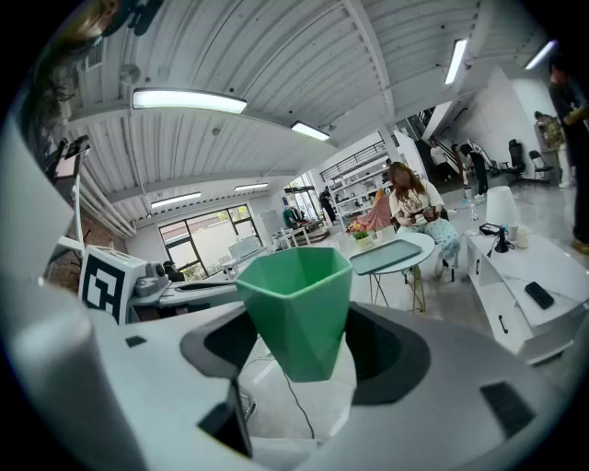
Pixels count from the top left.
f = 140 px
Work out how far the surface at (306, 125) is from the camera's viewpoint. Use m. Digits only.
2.068

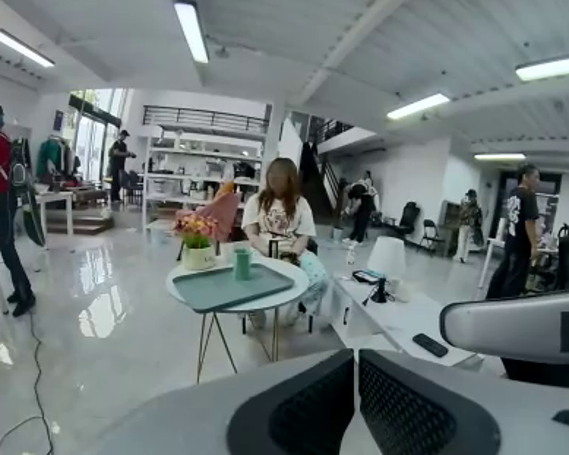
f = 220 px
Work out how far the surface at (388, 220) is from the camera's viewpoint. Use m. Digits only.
5.237

